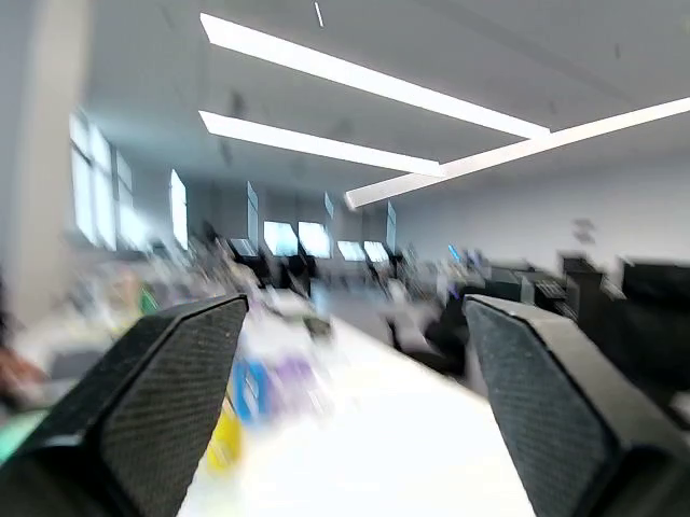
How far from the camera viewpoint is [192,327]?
0.226ft

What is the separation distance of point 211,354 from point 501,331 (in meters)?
0.068

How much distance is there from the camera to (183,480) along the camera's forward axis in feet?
0.220

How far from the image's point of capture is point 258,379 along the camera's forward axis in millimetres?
487

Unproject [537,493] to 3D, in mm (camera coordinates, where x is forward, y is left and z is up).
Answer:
(61, -35, -40)

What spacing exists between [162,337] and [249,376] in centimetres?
46.9

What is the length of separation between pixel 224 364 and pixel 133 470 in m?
0.032

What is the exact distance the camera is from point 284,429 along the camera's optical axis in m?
0.623

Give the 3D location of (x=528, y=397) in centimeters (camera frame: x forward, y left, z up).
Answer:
(6.5, -3.5, -2.3)

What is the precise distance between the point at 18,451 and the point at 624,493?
0.271 ft

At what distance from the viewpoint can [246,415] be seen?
1.644 ft

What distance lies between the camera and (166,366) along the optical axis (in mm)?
61

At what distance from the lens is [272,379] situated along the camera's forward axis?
26.95 inches

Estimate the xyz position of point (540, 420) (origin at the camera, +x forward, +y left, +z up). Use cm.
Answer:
(6.2, -3.6, -2.6)

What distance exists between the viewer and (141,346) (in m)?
0.060

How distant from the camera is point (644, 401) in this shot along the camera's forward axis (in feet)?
0.161

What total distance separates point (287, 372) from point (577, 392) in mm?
696

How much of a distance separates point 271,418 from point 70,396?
67.4 cm
